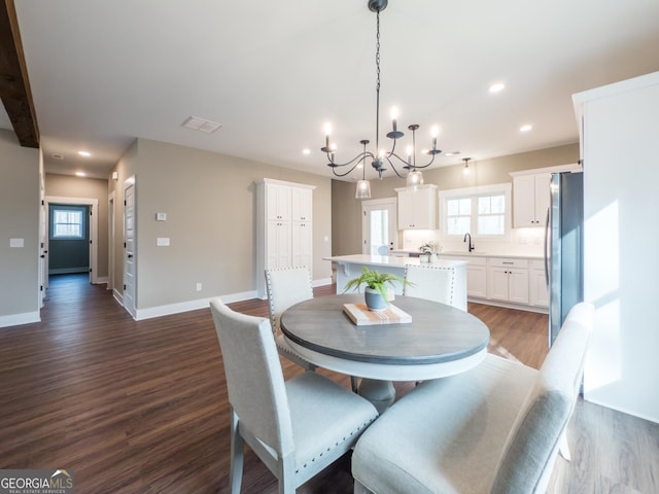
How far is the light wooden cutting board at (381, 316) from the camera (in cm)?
155.5
